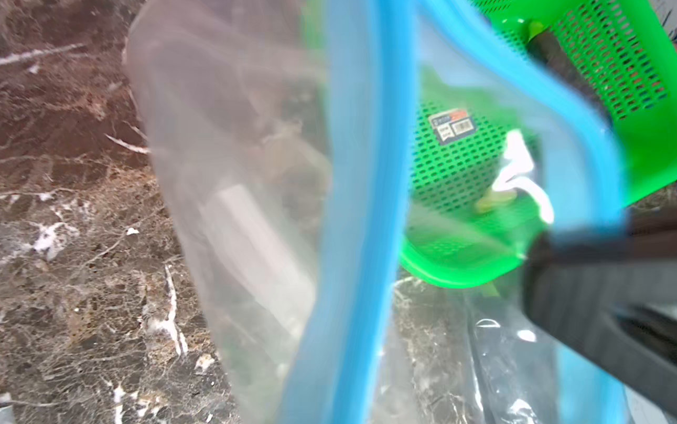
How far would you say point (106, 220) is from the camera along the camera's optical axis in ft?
0.944

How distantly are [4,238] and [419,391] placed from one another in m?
0.380

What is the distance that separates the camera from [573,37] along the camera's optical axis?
453mm

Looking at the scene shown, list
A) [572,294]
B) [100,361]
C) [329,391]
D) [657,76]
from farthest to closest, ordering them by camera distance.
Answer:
[657,76] → [100,361] → [329,391] → [572,294]

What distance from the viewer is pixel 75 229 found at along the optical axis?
0.916 feet

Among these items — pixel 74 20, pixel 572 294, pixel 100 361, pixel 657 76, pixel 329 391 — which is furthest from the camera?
pixel 657 76

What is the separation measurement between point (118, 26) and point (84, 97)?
0.077 m

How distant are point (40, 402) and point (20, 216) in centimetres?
13.9

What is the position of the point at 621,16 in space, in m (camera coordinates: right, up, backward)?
(0.307, 0.200, -0.411)

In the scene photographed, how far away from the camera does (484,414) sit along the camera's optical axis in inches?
13.63

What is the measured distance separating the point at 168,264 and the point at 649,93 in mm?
520

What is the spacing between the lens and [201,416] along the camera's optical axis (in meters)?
0.283

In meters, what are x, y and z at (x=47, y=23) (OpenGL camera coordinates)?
(-0.274, 0.166, -0.303)

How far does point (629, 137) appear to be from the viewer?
1.398 feet

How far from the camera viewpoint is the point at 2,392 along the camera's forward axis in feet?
0.804

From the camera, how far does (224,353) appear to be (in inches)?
11.97

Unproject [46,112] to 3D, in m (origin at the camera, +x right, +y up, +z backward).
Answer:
(-0.260, 0.083, -0.289)

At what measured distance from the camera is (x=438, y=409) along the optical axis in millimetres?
345

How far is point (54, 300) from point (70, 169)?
104 mm

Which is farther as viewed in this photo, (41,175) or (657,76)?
(657,76)

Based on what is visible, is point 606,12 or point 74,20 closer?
point 74,20

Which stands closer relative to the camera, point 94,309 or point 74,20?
point 94,309

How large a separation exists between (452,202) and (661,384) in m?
0.322
